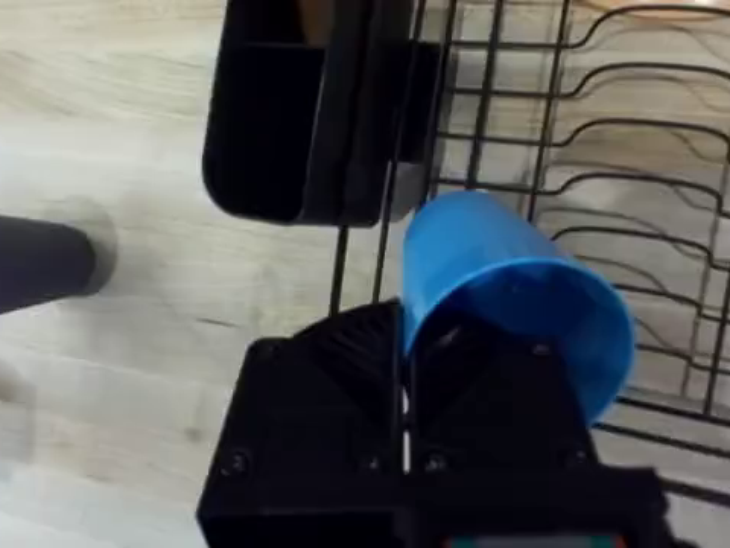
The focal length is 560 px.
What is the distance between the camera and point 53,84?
0.436 meters

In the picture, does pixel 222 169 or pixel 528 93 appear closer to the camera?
pixel 222 169

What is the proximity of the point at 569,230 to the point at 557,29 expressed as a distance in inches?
4.72

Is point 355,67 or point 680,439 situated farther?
point 680,439

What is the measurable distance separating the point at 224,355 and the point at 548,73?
0.285 m

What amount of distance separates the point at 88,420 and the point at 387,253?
271 mm

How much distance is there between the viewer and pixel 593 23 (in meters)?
0.291

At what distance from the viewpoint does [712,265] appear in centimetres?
30.3

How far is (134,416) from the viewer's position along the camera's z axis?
0.428 metres

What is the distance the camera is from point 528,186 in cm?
33.2

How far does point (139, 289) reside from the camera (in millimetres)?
421

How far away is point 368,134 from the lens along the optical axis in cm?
27.9

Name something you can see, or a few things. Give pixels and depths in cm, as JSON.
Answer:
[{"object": "solid black rectangular holder", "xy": [285, 108], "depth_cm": 28.8}]

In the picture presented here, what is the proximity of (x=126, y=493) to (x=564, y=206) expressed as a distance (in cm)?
37.9

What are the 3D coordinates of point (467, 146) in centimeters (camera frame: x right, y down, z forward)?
(6.4, -7.9, 34.2)

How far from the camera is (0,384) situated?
1.528 ft

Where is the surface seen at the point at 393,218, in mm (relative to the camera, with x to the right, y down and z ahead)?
(18, -35, 353)
